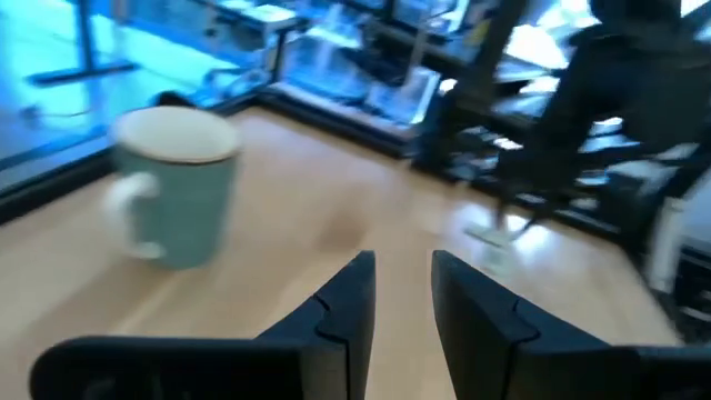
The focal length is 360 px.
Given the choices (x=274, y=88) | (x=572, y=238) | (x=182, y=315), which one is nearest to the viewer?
(x=182, y=315)

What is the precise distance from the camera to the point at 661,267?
0.552m

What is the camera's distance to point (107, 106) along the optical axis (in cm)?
222.1

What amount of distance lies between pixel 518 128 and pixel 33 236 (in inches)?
36.07

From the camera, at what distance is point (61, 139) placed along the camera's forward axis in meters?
1.839

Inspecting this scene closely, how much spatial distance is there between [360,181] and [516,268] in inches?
9.97

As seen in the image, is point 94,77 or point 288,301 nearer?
point 288,301

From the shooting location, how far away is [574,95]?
0.326 meters

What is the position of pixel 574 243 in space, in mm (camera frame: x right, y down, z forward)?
(360, 67, 594)

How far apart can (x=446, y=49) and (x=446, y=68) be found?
2.04 inches

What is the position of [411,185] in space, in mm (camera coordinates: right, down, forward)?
(88, -31, 599)

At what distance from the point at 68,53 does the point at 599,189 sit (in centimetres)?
350.4

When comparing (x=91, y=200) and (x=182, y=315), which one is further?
(x=91, y=200)

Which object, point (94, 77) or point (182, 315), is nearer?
point (182, 315)

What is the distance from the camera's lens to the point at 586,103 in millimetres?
320

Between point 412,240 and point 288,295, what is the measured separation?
7.60 inches

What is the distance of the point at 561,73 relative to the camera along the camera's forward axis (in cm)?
33.5

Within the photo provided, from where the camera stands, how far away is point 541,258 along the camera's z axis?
52.5 centimetres

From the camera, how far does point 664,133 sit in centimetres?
26.6

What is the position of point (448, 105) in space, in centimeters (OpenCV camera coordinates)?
(14.9, -16.4, 59.5)

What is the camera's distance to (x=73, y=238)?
12.46 inches

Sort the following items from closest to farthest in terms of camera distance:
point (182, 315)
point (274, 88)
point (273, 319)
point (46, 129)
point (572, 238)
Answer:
1. point (182, 315)
2. point (273, 319)
3. point (572, 238)
4. point (274, 88)
5. point (46, 129)

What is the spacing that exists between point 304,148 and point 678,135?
46.7 cm
